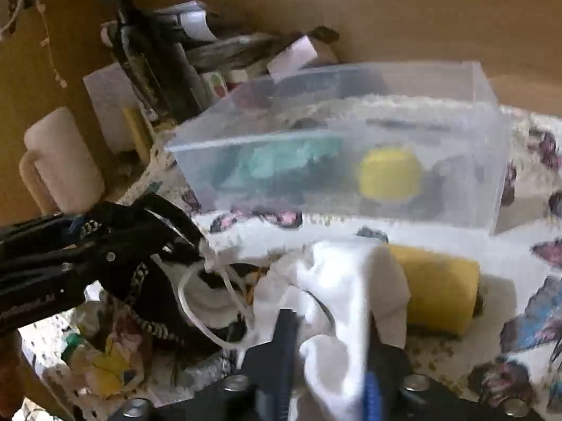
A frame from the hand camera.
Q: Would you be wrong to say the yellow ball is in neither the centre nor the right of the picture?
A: Yes
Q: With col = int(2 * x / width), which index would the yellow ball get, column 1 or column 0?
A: Column 1
